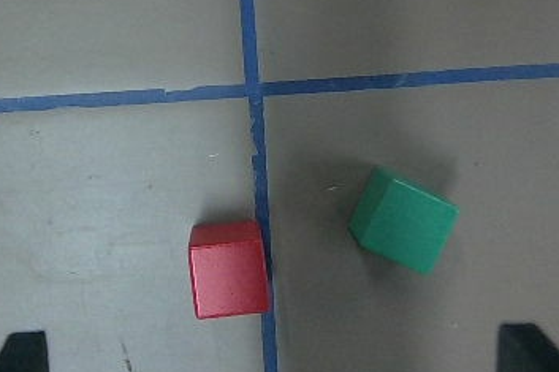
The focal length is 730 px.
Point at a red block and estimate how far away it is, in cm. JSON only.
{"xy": [225, 250], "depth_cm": 47.2}
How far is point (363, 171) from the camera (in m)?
0.521
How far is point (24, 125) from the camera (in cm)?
51.9
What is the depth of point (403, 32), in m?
0.514
